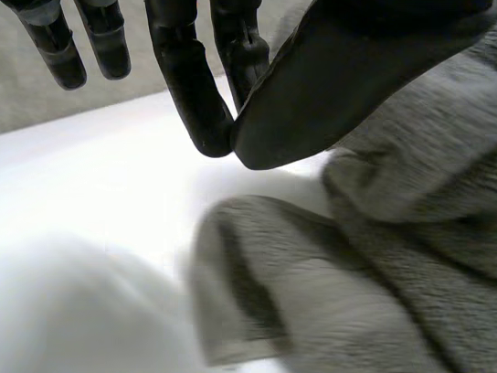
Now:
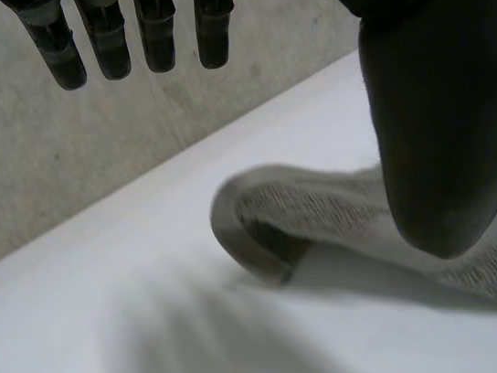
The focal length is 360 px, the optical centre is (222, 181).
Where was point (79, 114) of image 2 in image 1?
out of view
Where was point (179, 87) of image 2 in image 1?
[4, 58]
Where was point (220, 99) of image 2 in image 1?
[58, 87]
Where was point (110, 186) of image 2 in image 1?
out of view
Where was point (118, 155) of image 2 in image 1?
out of view
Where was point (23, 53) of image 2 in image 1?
out of view
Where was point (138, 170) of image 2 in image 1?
out of view
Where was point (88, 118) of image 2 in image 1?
out of view
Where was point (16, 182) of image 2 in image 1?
out of view
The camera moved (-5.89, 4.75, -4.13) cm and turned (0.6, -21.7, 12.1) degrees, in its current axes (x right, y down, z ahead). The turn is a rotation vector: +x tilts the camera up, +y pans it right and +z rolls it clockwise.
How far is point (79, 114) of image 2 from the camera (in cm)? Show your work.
In image 1: out of view, so can't triangulate
Depth by eye ~ 59.7 cm
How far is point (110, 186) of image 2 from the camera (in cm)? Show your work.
In image 1: out of view, so can't triangulate
Depth by eye ~ 63.7 cm
